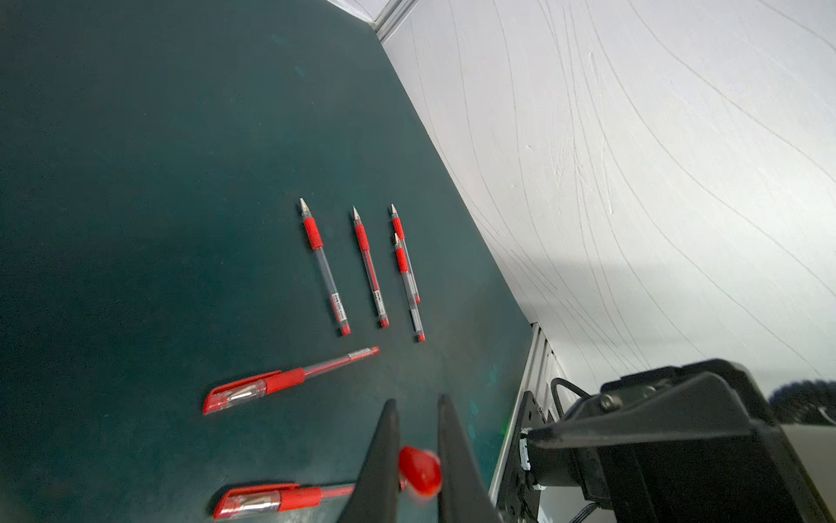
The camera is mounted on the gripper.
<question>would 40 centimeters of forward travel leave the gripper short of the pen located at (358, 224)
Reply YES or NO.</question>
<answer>NO</answer>
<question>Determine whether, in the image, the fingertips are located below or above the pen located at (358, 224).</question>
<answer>below</answer>
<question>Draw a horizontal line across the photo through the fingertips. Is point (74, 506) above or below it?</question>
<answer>below</answer>
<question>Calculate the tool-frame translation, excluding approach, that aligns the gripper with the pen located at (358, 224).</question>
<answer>6 centimeters left, 4 centimeters down</answer>
